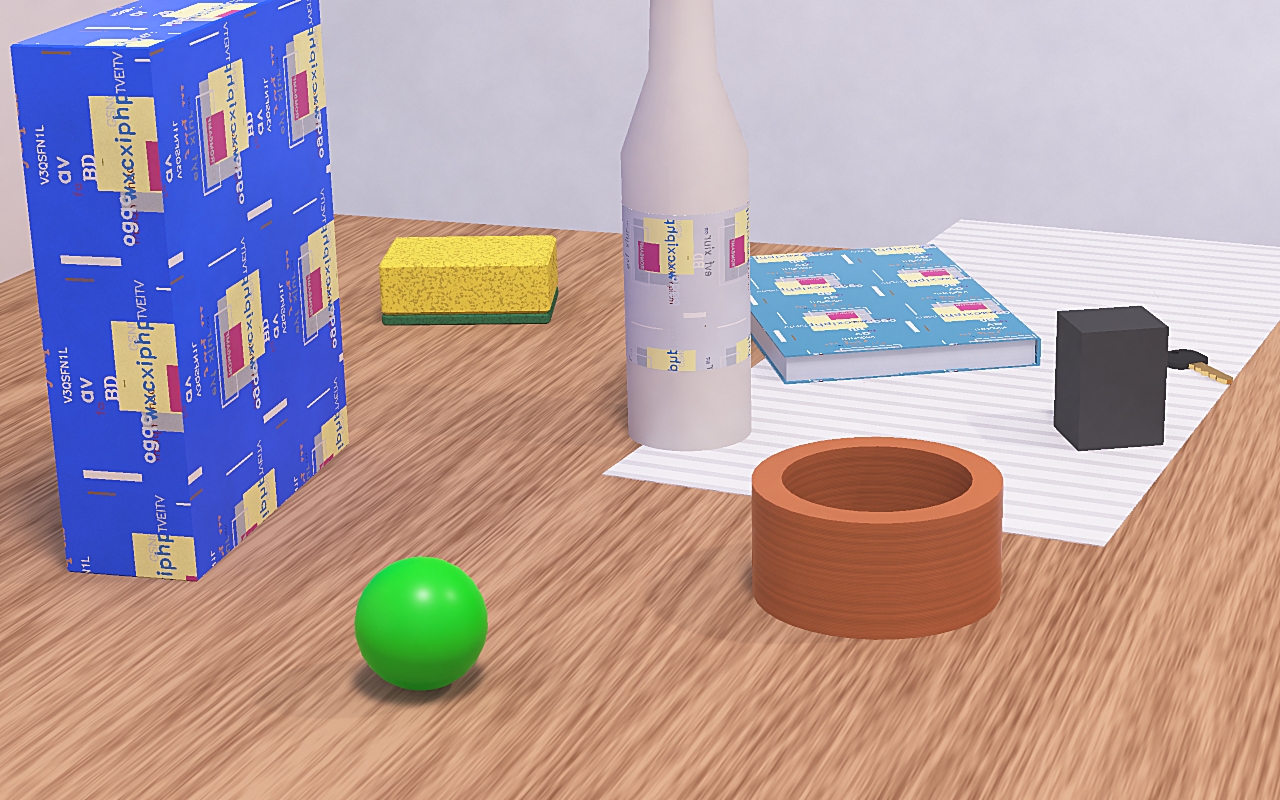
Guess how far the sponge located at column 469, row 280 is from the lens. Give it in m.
1.322
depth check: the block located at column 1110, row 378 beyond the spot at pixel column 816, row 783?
yes
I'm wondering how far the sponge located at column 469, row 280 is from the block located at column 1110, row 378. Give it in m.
0.392
